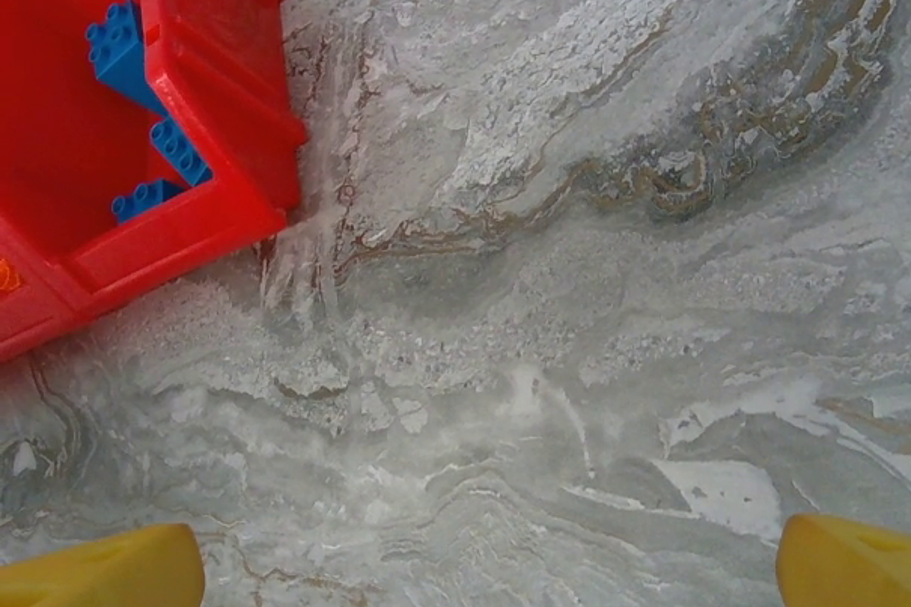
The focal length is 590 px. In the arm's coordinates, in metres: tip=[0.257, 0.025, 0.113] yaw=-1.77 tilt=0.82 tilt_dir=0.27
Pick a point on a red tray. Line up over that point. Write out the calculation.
Red tray: at (76, 143)
Going straight down, the gripper lands at: (633, 516)
Gap right in the image ≈ -0.248 m
Gap up in the image ≈ 0.177 m
Image right, in the arm's axes = (cos(yaw), sin(yaw)) = (cos(-1.77), sin(-1.77)) = (-0.198, -0.980)
Image up, in the arm's axes = (-sin(yaw), cos(yaw)) = (0.980, -0.198)
Move = gap right · image right + gap up · image up = -0.248 · (-0.198, -0.980) + 0.177 · (0.980, -0.198) = (0.223, 0.208) m
Target = tip + move = (0.257, 0.025) + (0.223, 0.208) = (0.480, 0.233) m
Length of the move = √(0.223² + 0.208²) = 0.305 m
Lined up to begin with (within 0.02 m)? 0.305 ≥ 0.02, so no
